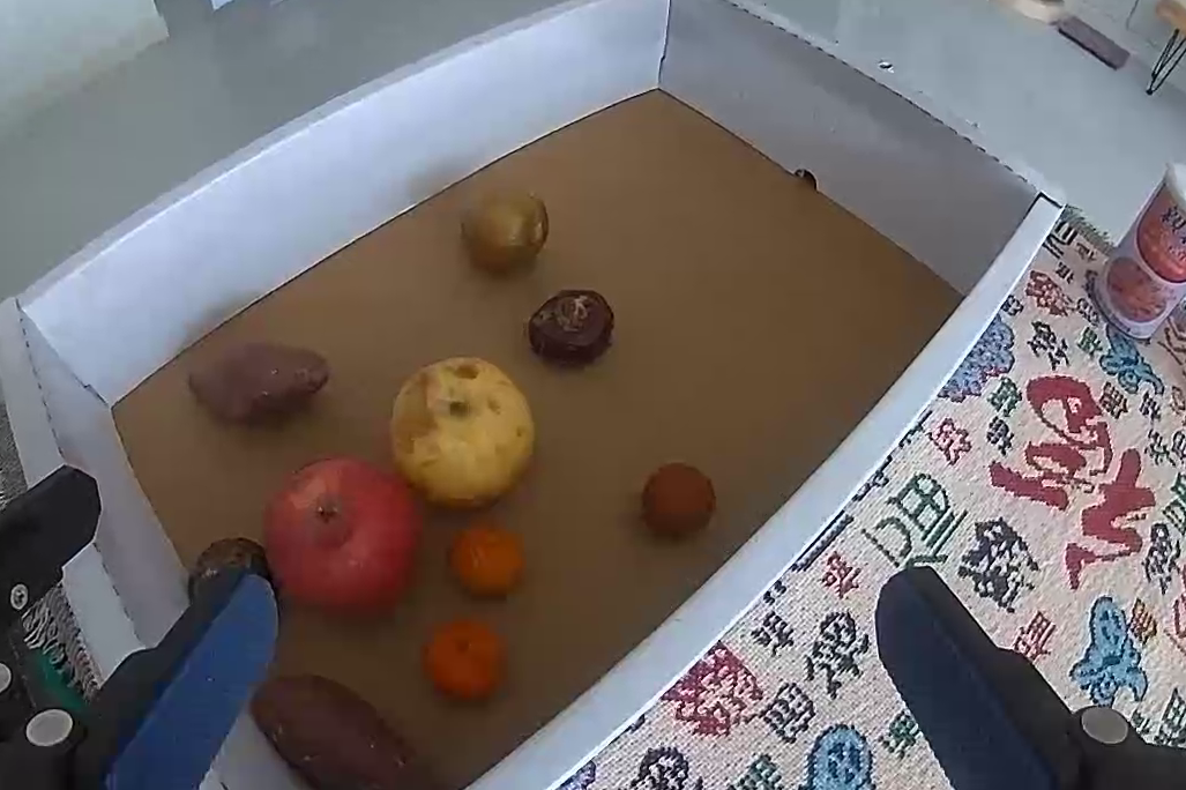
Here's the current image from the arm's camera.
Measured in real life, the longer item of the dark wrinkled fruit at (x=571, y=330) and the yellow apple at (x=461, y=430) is the yellow apple.
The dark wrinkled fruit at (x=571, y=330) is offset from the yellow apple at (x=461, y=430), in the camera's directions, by 0.045m to the right, 0.044m up and 0.065m forward.
